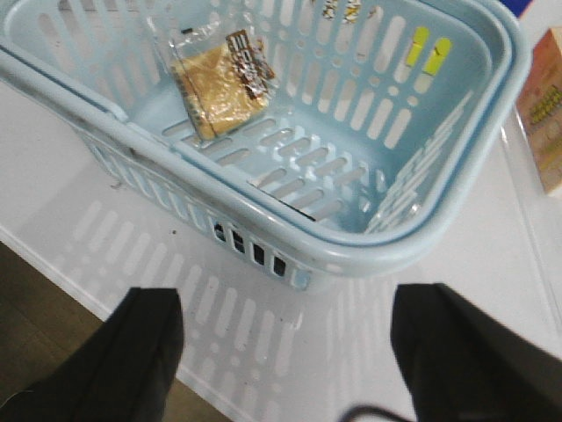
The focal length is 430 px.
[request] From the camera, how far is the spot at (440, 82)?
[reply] Looks like 339 mm.
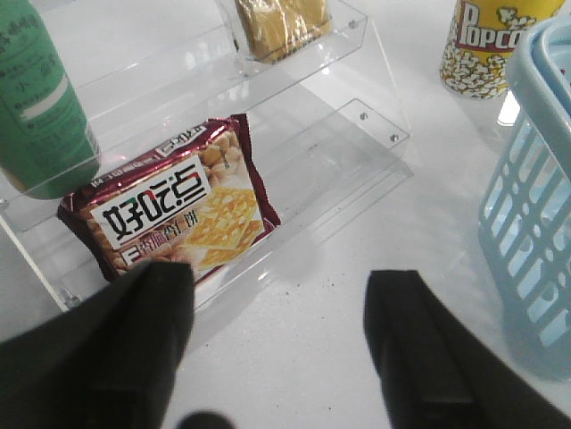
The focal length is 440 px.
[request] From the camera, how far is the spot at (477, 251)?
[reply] Looks like 408 mm.
